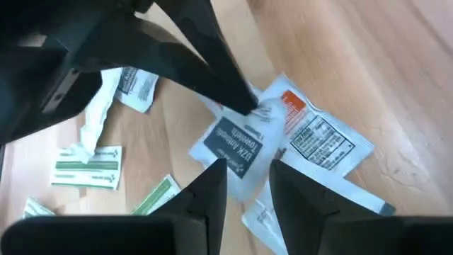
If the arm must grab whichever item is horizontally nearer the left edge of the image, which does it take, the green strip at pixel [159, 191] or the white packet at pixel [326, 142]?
The green strip
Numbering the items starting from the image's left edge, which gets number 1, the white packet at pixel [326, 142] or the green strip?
The green strip
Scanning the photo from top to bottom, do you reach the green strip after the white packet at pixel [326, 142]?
Yes
